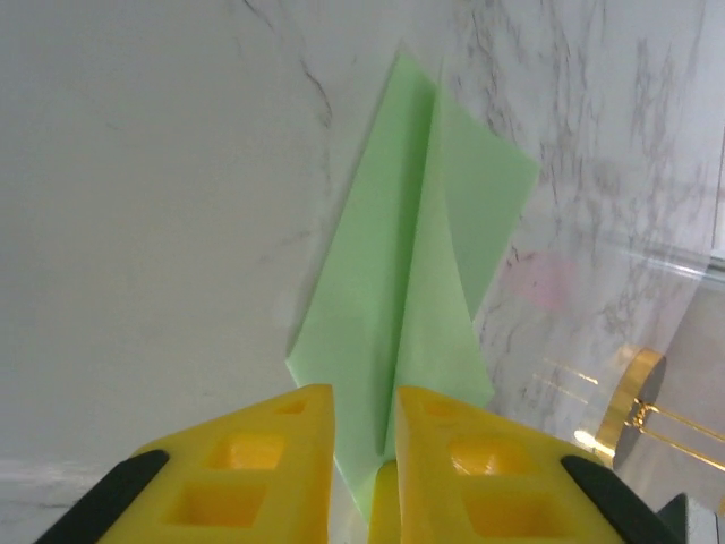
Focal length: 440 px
what is distance of the surface at x=283, y=23 to the camera
~4.2 inches
How far does the camera sit from the surface at x=155, y=393?
~4.4 inches
Looking at this photo, what's the depth of the surface at x=588, y=239?
~11.4 inches
Check if the surface at x=381, y=466 is closer to camera than the surface at x=186, y=362. True or false?
False
